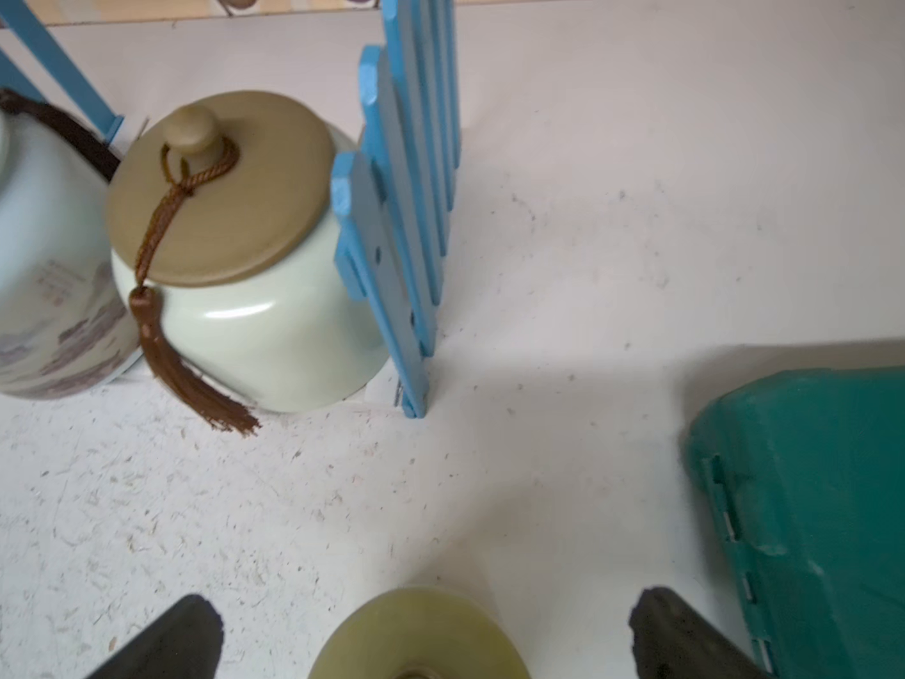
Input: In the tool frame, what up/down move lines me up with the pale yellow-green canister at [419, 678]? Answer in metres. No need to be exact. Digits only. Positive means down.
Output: 0.05
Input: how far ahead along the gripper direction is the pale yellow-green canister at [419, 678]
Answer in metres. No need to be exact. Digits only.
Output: 0.02
